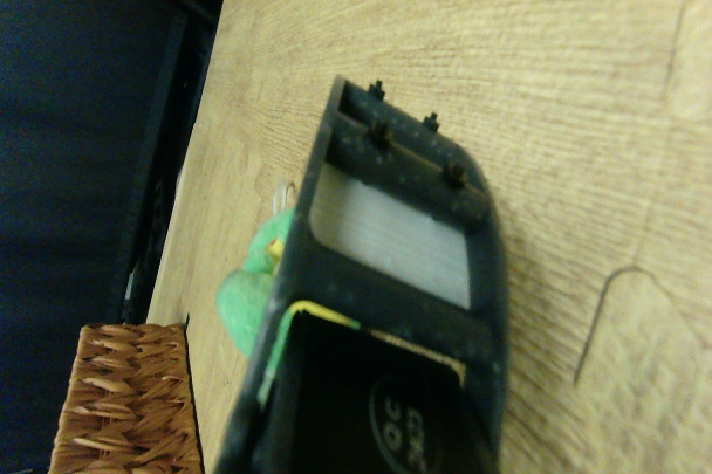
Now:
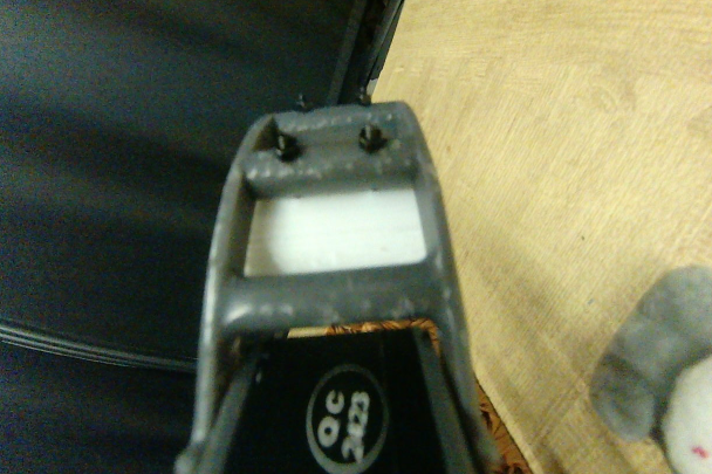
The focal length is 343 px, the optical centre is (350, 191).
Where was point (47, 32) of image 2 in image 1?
out of view
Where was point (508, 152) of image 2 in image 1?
[215, 205]
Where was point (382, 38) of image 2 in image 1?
[194, 111]
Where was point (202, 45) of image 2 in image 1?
[9, 115]
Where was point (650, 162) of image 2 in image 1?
[241, 208]
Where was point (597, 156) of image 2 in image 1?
[232, 205]
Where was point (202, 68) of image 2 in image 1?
[8, 136]
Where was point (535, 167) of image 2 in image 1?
[219, 215]
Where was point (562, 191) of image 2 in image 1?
[222, 230]
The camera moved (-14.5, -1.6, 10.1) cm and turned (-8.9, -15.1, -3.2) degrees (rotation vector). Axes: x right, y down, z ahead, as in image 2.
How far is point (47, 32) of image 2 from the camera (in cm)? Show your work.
Same point in image 1: out of view, so can't triangulate
Depth: about 40.9 cm
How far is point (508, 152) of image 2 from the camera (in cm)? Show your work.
Same point in image 1: (215, 205)
Lens distortion: small
Without the rotation = (215, 205) rotated by (8.9, 15.1, 3.2) degrees = (312, 147)
Disparity in x = 312 - 508 = -196 px
Pixels from centre = 312 - 350 = -38 px
Depth = (focal length * move right - pixels from centre * move ahead) / disparity = (343 * (-14.5) - (-38) * 10.1) / (-196) = (-4973.5 - (-383.8)) / (-196) = -4589.7 / (-196) = 23.4 cm
